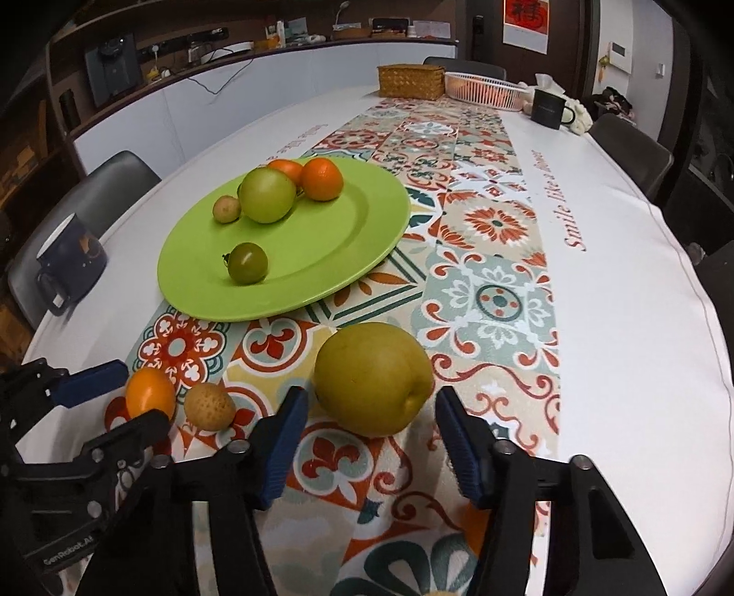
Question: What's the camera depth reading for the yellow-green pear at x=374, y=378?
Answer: Depth: 9.8cm.

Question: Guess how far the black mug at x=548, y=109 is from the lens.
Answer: 44.6cm.

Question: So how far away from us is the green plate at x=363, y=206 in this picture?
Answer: I'd estimate 22.0cm.

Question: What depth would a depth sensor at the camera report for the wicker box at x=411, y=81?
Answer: 53.5cm or so.

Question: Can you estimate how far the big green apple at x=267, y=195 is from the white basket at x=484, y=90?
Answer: About 69.1cm, straight-line.

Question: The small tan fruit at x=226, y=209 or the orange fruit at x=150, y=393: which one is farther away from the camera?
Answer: I'd go with the small tan fruit.

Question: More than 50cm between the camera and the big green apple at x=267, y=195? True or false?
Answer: false

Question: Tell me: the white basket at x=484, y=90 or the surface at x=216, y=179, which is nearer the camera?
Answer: Looks like the surface at x=216, y=179.

